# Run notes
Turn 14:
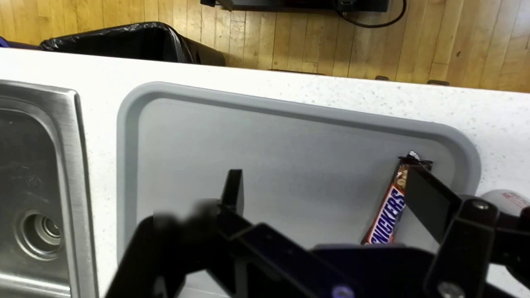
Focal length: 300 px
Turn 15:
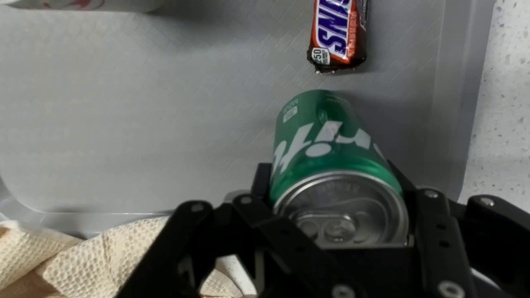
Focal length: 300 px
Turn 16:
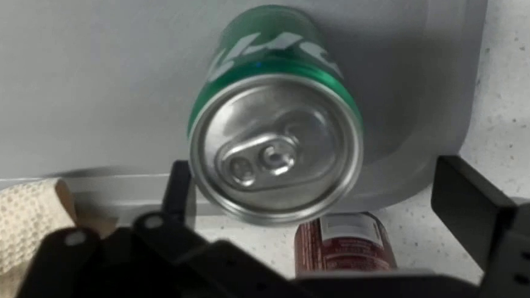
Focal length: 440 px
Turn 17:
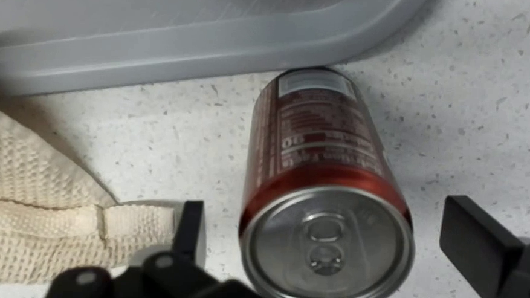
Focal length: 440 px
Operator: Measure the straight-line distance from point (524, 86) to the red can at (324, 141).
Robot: Around 5.1 in
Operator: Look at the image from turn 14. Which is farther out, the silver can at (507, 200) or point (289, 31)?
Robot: Point (289, 31)
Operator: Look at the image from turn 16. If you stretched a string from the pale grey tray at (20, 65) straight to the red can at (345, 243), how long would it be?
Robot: Around 8.0 in
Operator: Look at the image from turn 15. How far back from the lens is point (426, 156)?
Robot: Around 8.6 in
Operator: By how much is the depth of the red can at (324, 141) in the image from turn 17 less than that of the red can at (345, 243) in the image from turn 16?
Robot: 3.8 in
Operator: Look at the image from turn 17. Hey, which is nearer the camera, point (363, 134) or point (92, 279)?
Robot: Point (92, 279)
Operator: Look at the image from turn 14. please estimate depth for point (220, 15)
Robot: Around 46.2 in
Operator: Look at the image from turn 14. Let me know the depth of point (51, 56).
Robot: Around 14.7 in
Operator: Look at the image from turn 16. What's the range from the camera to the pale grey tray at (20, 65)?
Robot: Around 9.3 in
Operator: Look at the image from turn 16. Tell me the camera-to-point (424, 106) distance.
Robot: Around 9.4 in
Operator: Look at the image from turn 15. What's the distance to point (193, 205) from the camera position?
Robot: Around 4.7 in
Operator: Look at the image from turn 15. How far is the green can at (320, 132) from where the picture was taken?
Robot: Around 5.6 in
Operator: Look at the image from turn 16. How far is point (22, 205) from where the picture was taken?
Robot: Around 9.1 in
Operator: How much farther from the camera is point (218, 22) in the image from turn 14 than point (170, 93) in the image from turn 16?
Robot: 37.0 in
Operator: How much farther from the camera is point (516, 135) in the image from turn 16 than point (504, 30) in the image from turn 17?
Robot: 1.7 in
